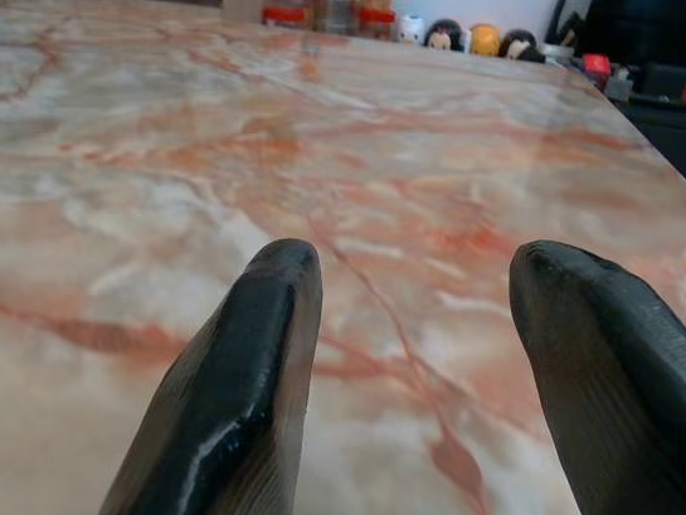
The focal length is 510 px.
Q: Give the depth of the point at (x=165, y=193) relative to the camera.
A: roughly 11.6 in
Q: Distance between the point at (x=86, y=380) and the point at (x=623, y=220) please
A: roughly 12.7 in
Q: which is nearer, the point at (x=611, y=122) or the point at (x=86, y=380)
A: the point at (x=86, y=380)
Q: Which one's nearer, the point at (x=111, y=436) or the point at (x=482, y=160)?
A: the point at (x=111, y=436)
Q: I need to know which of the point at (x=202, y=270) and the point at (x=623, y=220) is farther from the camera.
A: the point at (x=623, y=220)
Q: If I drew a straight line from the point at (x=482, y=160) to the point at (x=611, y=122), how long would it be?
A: roughly 9.3 in
